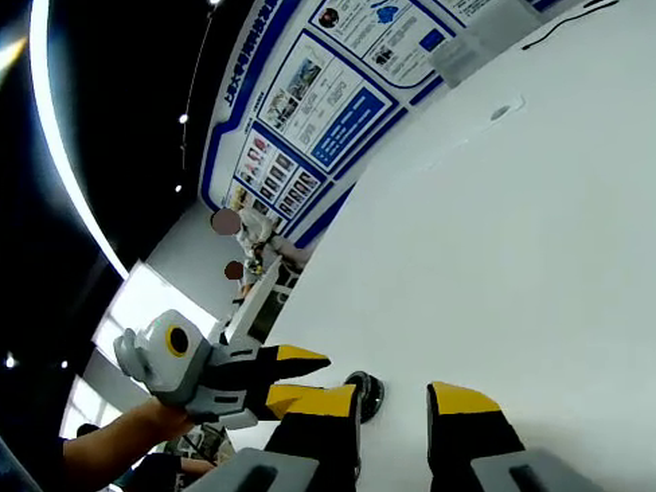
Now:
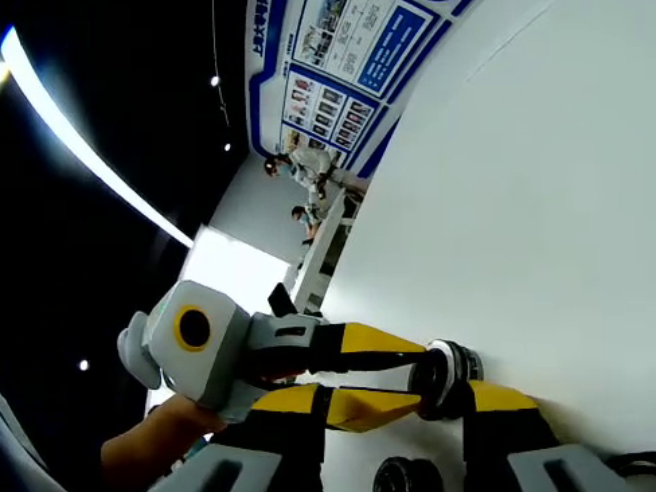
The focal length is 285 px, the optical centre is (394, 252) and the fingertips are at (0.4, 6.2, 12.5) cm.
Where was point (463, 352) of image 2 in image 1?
[376, 378]
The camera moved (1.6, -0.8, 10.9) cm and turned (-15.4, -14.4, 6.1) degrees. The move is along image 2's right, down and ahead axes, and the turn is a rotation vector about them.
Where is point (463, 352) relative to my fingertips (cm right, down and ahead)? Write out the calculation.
Match in image 1: (376, 378)
Lens distortion: too large to triangulate
Depth: about 13.1 cm
Right of the camera: about 3.4 cm
Down from the camera: about 4.9 cm
From the fingertips = (right, down, depth) - fingertips = (3.4, 4.9, 13.1) - (0.4, 6.2, 12.5) = (3.0, -1.3, 0.6) cm
Between the fingers? maybe
